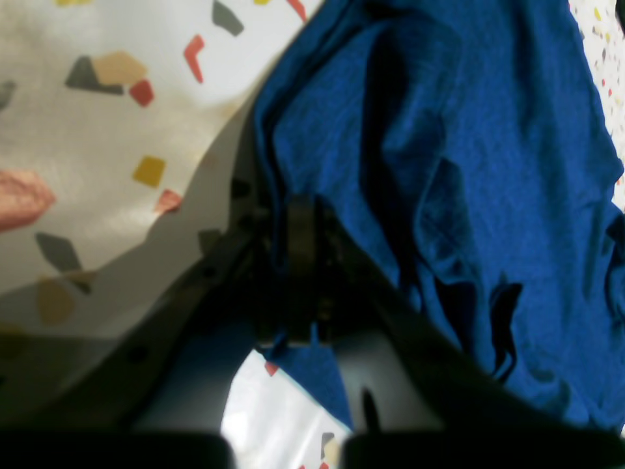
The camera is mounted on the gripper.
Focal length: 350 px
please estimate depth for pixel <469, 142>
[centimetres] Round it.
Its depth is about 19 cm.

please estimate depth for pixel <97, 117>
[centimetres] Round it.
Its depth is about 8 cm.

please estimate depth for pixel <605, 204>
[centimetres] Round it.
Its depth is about 33 cm.

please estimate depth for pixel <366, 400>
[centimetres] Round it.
Its depth is about 8 cm.

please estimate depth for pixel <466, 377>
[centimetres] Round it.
Its depth is about 6 cm.

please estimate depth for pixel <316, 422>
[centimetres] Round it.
Its depth is about 14 cm.

